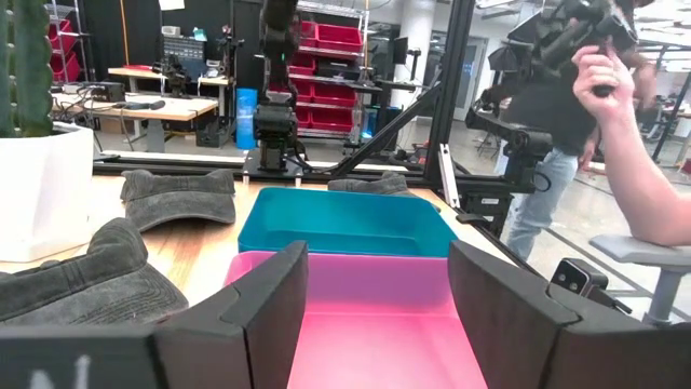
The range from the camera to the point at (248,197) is 68.1 centimetres.
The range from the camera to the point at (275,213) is 53.1 centimetres.
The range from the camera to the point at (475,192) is 86.8 centimetres.
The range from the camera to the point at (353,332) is 35.9 centimetres.
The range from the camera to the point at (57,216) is 42.6 centimetres.
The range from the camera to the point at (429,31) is 436.7 centimetres.
